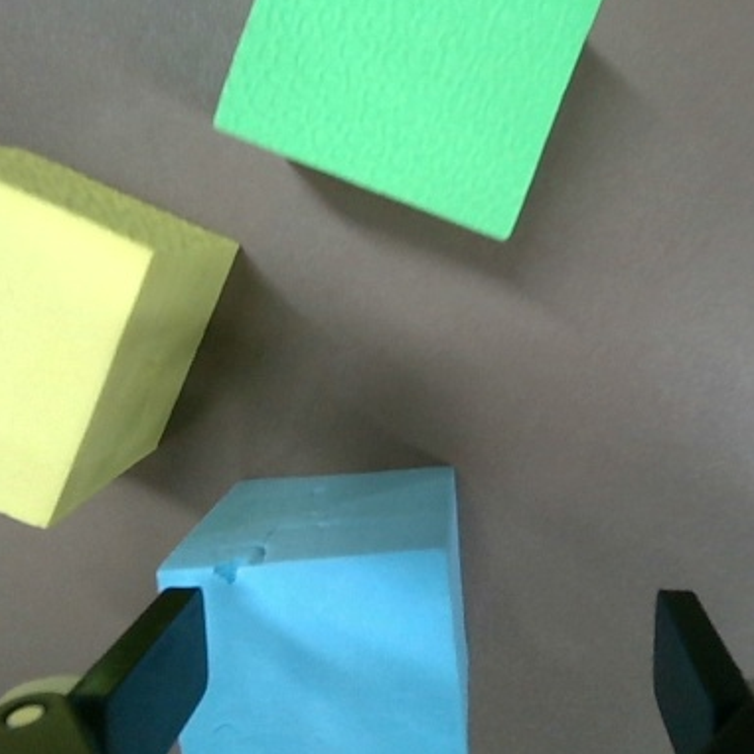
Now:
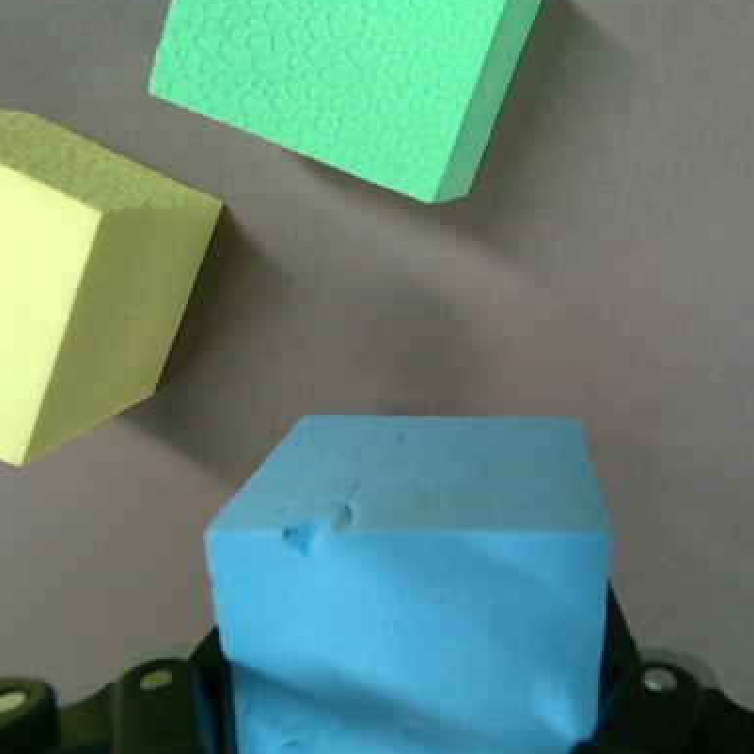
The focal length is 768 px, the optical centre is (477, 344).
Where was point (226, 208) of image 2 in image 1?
[242, 250]
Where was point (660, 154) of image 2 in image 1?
[677, 197]
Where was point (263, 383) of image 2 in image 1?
[278, 432]
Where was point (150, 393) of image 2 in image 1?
[154, 448]
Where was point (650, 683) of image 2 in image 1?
on the gripper
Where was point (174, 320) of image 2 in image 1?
[185, 368]
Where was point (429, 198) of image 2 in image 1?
[505, 234]
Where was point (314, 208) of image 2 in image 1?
[336, 250]
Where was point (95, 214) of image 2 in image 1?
[146, 252]
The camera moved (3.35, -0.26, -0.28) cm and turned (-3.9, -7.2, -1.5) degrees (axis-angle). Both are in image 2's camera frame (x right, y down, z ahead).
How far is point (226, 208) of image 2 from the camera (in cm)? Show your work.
Same point in image 1: (242, 250)
Lens distortion: small
Without the rotation = (242, 250) rotated by (3.9, 7.2, 1.5) degrees = (345, 195)
Disparity in x = 345 - 226 = 119 px
Pixels from centre = 345 - 477 = -132 px
Depth = (focal length * move right - pixels from centre * move ahead) / disparity = (768 * 3.35 - (-132) * (-0.28)) / 119 = (2572.8 - 36.96) / 119 = 2535.84 / 119 = 21.3 cm
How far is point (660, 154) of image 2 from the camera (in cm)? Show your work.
Same point in image 1: (677, 197)
Lens distortion: small
Without the rotation = (677, 197) rotated by (3.9, 7.2, 1.5) degrees = (793, 141)
Disparity in x = 793 - 660 = 133 px
Pixels from centre = 793 - 477 = 316 px
Depth = (focal length * move right - pixels from centre * move ahead) / disparity = (768 * 3.35 - 316 * (-0.28)) / 133 = (2572.8 - (-88.48)) / 133 = 2661.28 / 133 = 20.0 cm
